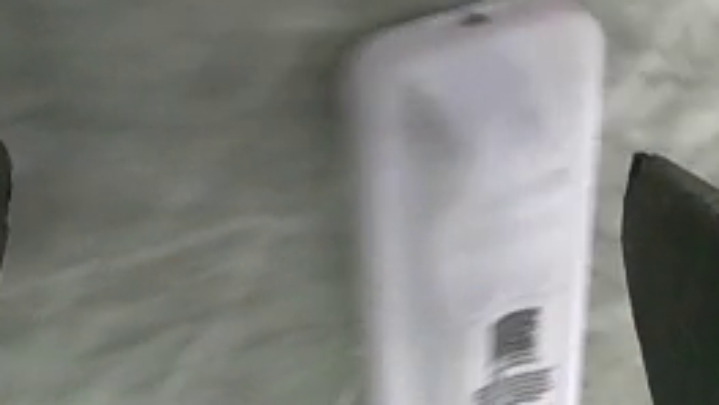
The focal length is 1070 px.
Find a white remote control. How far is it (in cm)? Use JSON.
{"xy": [479, 99], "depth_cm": 18.5}
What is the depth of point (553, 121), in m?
0.194
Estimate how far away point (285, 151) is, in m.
0.195
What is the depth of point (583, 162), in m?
0.202
